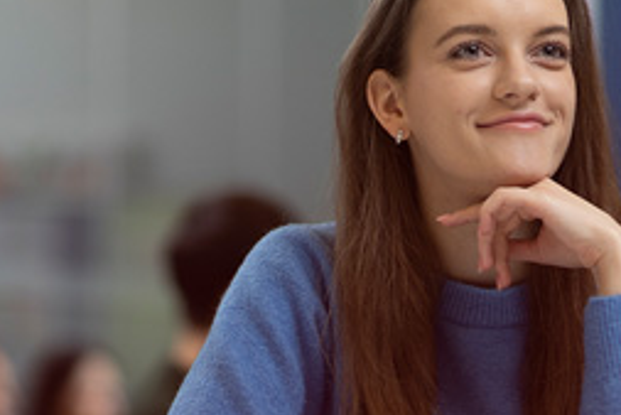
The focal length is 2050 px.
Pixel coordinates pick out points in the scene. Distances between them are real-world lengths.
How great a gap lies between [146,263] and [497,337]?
563cm

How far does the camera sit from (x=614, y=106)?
12.3 ft

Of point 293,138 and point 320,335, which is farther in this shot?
point 293,138

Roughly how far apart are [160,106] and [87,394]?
5.10ft

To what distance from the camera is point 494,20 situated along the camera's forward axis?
2001 mm

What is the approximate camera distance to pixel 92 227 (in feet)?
24.7

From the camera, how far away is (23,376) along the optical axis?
733 centimetres

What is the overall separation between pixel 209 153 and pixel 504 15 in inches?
232

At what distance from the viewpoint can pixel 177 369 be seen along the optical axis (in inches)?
132

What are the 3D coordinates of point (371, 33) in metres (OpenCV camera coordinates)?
(0.06, -0.18, 2.10)

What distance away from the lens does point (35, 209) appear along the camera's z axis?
7.44m

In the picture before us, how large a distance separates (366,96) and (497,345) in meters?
0.30

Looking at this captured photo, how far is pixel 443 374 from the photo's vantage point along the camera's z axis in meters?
2.01

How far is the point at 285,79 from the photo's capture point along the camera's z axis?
8198 mm

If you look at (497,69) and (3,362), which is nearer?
(497,69)

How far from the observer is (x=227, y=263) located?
11.0 feet

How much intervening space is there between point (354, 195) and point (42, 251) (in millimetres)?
5495

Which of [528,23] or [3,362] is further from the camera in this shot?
[3,362]

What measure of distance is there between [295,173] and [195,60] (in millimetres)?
606

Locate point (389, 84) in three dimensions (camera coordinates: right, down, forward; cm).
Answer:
(8, -12, 208)

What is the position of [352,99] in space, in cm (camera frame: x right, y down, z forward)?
(4, -11, 211)
